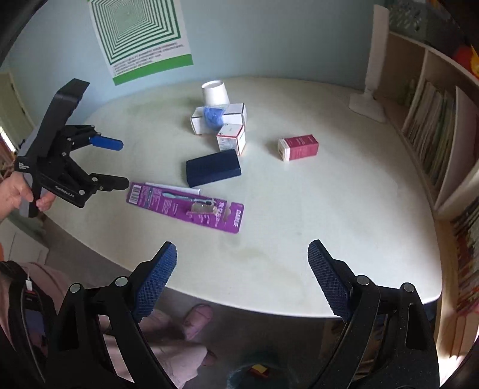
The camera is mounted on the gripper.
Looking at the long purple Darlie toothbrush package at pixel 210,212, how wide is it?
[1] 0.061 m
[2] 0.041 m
2
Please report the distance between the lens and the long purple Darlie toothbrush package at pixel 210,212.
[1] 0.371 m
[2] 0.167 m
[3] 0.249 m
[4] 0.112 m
3
